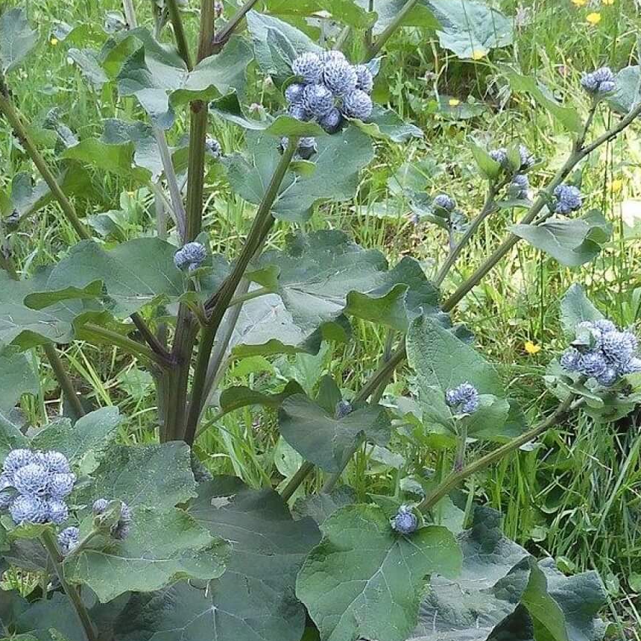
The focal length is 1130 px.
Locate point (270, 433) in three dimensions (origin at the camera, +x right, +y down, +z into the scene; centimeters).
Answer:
(-13, 29, 290)

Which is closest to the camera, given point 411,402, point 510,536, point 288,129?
point 288,129

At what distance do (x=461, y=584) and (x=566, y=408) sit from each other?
1.45 feet

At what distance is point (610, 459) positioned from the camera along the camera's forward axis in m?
2.86

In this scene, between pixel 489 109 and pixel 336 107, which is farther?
pixel 489 109

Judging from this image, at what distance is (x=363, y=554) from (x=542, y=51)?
9.47 feet

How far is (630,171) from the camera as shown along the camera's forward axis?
366 cm

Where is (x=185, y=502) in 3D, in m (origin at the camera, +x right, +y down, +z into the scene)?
(-0.19, 0.26, 1.59)

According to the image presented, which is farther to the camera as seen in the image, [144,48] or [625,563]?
[625,563]

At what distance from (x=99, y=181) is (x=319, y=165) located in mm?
1060

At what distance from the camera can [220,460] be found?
2.76m

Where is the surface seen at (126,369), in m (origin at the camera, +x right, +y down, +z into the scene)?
(-0.53, 0.13, 3.09)

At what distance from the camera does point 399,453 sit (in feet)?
6.44

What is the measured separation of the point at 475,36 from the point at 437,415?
1.97 meters

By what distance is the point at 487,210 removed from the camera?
74.3 inches

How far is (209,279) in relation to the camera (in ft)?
5.48

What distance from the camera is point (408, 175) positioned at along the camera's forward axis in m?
3.14

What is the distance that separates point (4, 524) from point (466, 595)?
90cm

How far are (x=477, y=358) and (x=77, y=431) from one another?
1.87 feet

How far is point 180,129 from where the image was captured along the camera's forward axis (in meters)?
2.01

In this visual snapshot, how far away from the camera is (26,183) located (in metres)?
2.00

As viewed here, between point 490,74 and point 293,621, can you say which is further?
point 490,74

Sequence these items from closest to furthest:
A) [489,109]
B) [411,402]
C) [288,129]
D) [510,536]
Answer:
[288,129] → [411,402] → [510,536] → [489,109]
